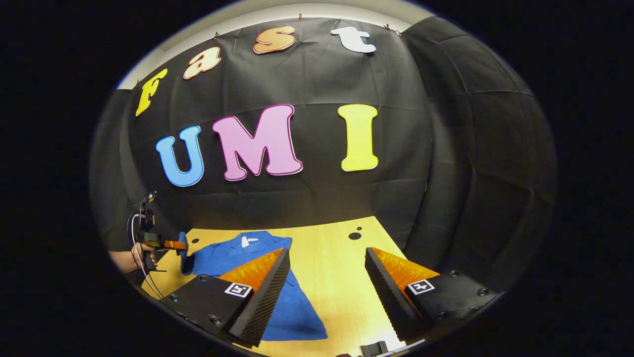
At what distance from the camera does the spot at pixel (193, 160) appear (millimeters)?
616 millimeters
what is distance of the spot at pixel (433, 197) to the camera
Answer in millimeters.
685 millimeters
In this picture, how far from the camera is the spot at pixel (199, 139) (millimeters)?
588 millimeters
